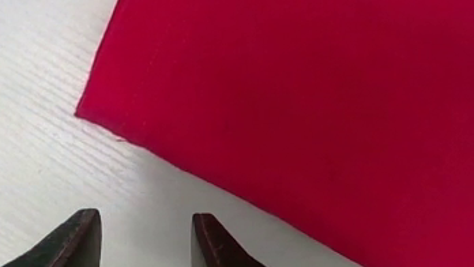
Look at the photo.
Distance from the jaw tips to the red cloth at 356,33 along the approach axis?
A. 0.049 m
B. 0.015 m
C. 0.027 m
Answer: A
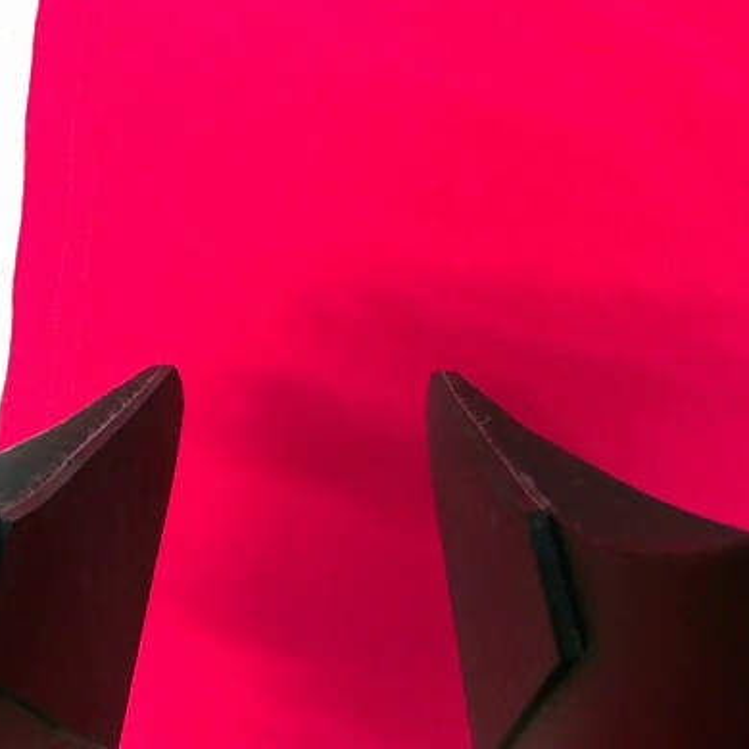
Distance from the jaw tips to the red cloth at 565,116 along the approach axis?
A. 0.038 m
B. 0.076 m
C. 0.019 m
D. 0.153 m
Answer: B
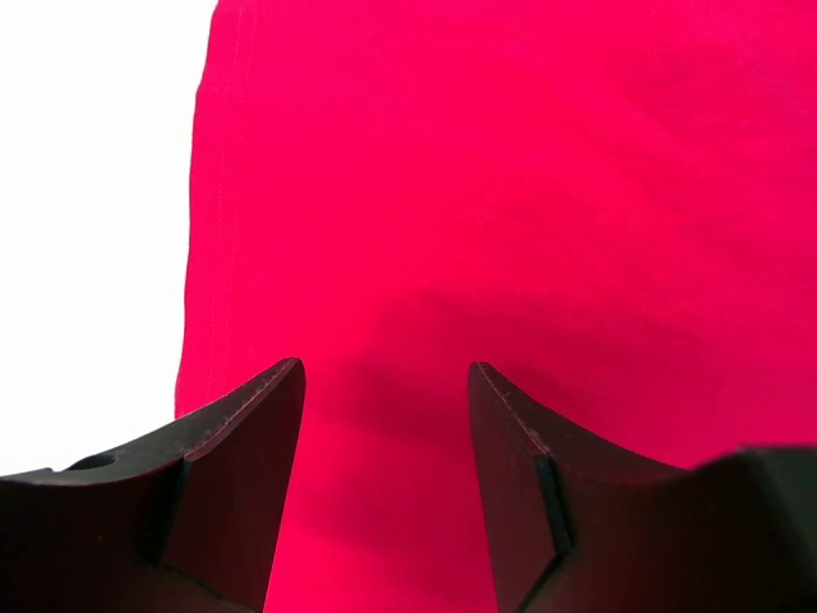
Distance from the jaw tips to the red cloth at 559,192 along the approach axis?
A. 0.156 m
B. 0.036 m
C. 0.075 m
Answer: C
